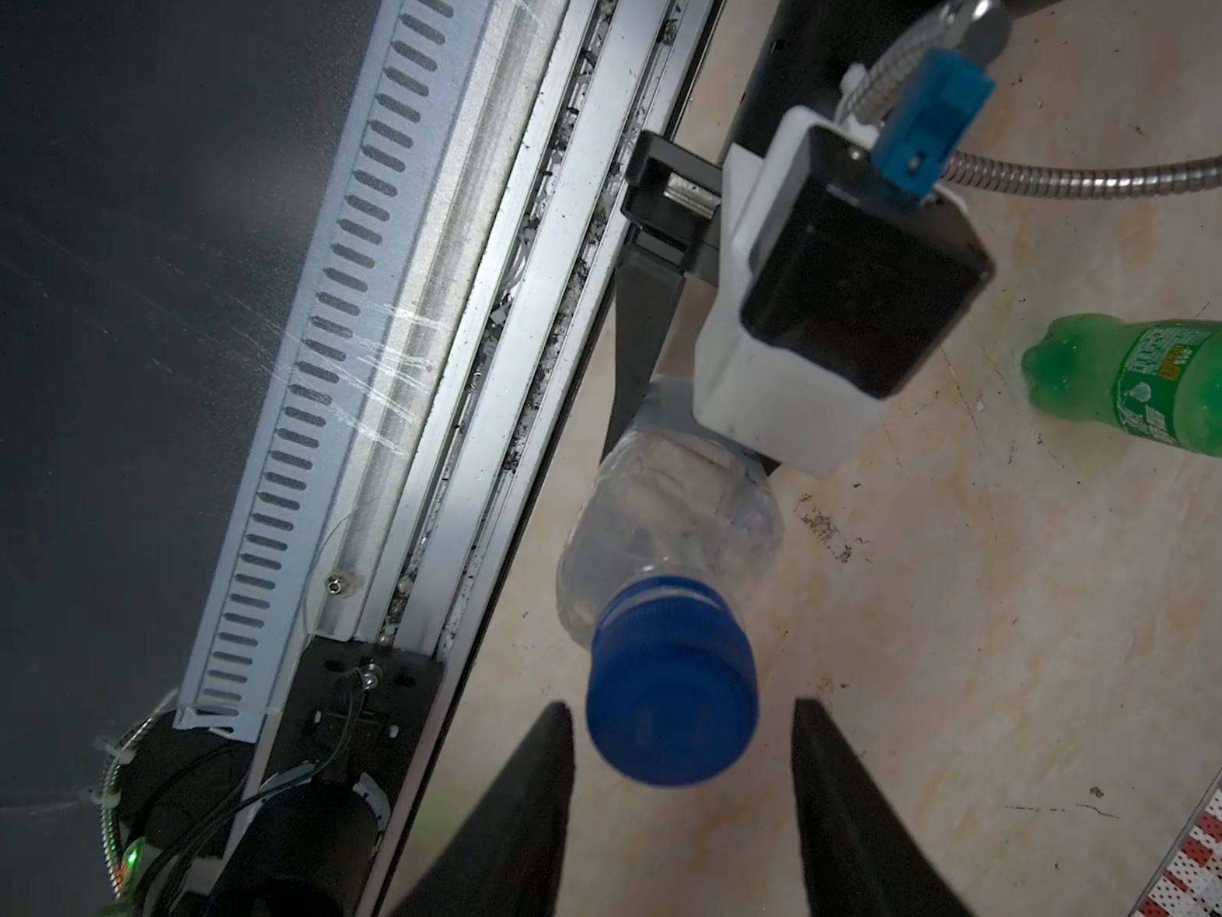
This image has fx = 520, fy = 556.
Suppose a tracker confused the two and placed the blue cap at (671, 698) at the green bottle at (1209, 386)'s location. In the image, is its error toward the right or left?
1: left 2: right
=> 2
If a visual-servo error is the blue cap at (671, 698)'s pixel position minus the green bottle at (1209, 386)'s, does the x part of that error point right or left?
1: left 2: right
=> 1
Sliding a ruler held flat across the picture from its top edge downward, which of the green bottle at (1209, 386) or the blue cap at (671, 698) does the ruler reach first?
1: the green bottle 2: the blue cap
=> 1
